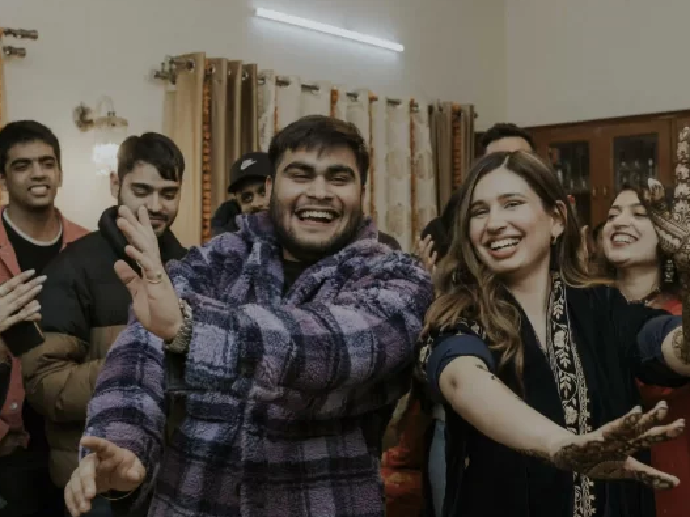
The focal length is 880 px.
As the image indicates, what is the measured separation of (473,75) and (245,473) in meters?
4.75

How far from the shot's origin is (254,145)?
4145 mm

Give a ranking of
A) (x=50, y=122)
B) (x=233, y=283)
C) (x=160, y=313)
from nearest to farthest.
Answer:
(x=160, y=313)
(x=233, y=283)
(x=50, y=122)

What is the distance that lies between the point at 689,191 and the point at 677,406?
25.6 inches

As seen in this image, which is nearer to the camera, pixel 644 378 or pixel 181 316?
pixel 181 316

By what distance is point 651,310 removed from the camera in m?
1.48

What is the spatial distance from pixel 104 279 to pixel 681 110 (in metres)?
3.89

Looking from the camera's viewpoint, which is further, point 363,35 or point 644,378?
point 363,35

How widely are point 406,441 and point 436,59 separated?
3021 millimetres

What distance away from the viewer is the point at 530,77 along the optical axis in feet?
19.3

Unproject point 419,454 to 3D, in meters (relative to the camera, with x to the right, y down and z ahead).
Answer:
(0.25, 0.66, 2.98)

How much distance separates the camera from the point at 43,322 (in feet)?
6.59

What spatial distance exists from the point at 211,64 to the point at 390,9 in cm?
152

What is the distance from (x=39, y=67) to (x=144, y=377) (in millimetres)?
2566

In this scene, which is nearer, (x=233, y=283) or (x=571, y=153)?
(x=233, y=283)

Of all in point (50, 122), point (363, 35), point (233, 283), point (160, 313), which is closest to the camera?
point (160, 313)

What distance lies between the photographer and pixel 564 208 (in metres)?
1.47

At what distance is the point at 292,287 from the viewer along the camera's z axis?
1.38 metres

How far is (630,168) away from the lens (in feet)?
16.5

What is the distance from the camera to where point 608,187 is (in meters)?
5.08

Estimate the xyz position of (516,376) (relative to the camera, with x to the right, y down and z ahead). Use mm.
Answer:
(261, 179, 1345)

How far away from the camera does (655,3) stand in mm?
5350

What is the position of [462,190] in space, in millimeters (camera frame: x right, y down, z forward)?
(200, -116, 1505)
